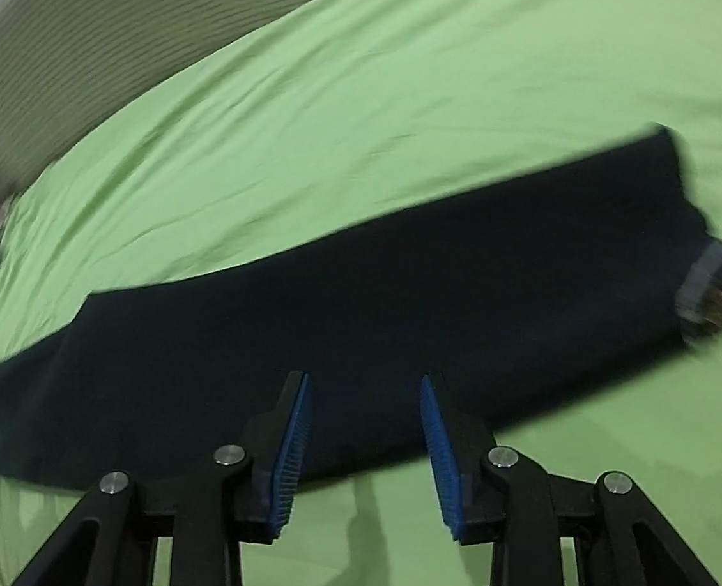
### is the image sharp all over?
No, it's a bit soft, with visible blur toward the right side.

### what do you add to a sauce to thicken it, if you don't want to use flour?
a cornstarch slurry

### Estimate depth: the spot at column 673, row 182.
17.1 centimetres.

### Depth estimate for the spot at column 608, row 285, please.
16.3 centimetres.

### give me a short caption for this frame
A two-fingered gripper hovers over a dark garment laid on a green sheet.

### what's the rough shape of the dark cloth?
long, slanted strip

